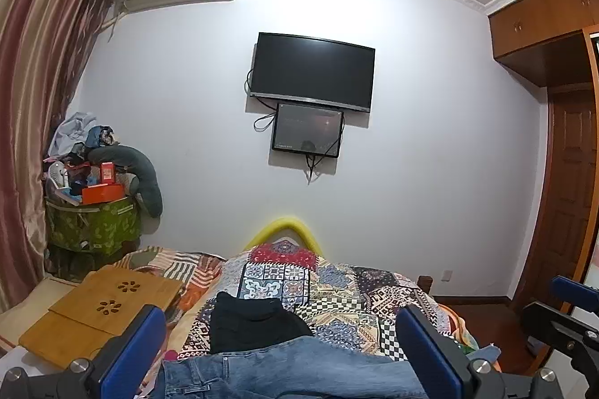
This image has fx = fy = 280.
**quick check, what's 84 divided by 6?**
84 divided by 6 is 14.

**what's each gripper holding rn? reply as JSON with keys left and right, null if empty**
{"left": null, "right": null}

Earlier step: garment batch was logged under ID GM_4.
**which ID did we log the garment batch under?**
GM_4

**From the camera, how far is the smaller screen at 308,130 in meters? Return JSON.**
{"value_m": 1.5}

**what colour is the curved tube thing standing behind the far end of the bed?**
It's yellow.

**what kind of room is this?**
a bedroom

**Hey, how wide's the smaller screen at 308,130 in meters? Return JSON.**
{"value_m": 0.4}

